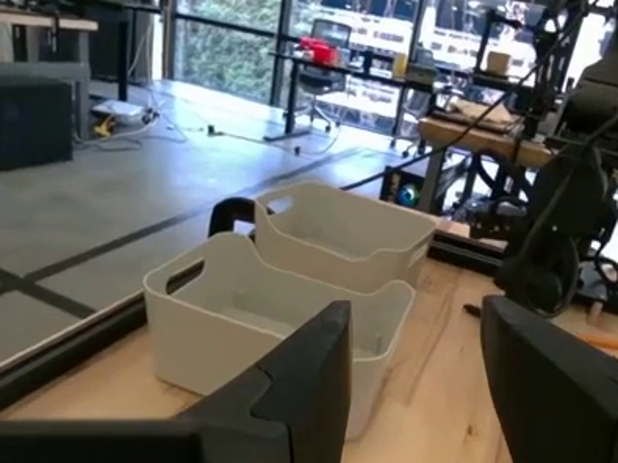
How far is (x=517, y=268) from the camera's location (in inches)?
17.93

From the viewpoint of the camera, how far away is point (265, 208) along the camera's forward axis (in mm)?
579

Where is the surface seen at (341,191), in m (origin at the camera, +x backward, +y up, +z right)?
(-0.647, 0.051, 0.044)

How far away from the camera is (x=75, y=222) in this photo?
8.250 feet

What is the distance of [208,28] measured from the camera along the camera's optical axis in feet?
15.515

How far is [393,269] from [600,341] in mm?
271

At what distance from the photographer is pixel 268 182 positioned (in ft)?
11.453

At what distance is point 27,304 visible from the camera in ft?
6.120

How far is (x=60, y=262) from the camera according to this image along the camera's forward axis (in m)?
2.170

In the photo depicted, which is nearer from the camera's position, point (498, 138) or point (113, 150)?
point (498, 138)

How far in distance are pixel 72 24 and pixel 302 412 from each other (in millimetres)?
3703

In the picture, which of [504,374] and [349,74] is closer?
[504,374]

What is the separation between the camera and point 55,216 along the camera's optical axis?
255.6 cm

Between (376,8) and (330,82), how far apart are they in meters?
0.696

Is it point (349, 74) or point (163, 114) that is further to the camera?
point (163, 114)

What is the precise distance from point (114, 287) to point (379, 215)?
165.3 cm

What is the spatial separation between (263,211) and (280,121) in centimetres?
431.6

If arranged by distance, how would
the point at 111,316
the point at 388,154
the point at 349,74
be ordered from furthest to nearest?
the point at 388,154 > the point at 349,74 > the point at 111,316

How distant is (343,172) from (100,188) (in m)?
1.711

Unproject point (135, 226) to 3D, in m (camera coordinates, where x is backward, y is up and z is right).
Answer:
(-2.562, 0.026, -0.829)

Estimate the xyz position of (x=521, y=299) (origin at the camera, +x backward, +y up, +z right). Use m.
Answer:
(-0.458, -0.064, 0.201)

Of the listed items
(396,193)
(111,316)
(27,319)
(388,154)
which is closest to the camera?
(111,316)

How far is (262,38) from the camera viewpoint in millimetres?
4559
